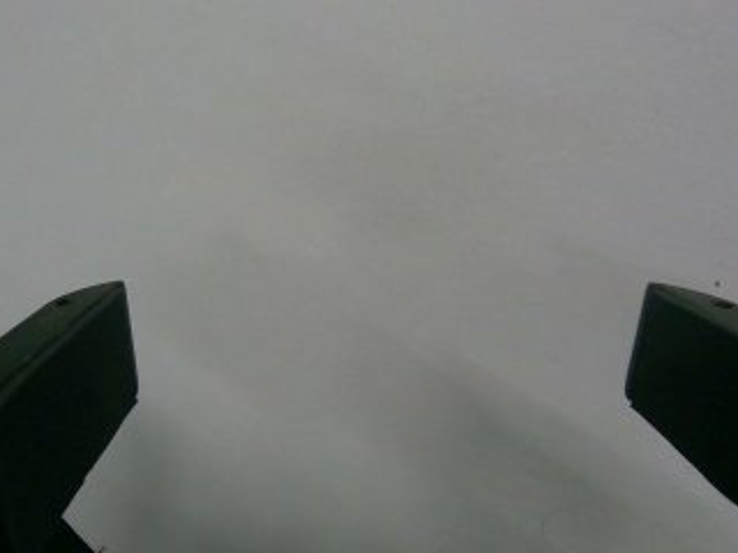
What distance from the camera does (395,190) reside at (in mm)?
162

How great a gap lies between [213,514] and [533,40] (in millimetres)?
185

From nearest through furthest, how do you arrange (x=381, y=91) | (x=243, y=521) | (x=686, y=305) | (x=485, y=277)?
(x=686, y=305), (x=243, y=521), (x=485, y=277), (x=381, y=91)

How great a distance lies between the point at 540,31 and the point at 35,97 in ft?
0.62

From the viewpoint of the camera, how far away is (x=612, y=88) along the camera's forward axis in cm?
17.3

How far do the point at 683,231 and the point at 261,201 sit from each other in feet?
0.42

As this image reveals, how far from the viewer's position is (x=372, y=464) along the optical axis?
0.440 feet

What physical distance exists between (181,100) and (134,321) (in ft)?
0.27

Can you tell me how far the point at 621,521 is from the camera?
0.13 metres

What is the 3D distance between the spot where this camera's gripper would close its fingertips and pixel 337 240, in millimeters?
48

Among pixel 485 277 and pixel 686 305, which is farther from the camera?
pixel 485 277

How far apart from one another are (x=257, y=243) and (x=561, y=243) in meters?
0.09

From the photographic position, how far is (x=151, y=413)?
139 mm

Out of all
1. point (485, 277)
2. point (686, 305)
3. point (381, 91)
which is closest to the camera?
point (686, 305)

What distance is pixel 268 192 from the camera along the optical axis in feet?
0.53

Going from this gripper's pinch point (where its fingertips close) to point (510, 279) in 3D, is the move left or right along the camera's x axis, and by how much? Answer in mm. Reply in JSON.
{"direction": "right", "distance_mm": 41}

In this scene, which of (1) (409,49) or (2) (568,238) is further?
(1) (409,49)

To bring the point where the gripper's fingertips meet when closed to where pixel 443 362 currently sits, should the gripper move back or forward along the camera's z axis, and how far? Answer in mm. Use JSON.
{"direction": "forward", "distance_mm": 30}

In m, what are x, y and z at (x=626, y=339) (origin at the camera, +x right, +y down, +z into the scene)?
(0.071, 0.018, 0.143)

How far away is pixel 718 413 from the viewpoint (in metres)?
0.08

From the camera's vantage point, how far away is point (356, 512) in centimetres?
13.0

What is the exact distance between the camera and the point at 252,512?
0.429 feet

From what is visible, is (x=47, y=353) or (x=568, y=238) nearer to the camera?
(x=47, y=353)

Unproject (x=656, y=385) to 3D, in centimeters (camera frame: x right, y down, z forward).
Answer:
(5.0, 1.9, 9.1)

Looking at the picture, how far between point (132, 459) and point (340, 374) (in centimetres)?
6.3

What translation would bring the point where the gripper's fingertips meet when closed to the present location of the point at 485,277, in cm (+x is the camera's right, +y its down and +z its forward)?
(3.4, -0.6, 3.8)

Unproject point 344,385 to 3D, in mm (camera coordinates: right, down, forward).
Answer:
(-7, 31, 141)
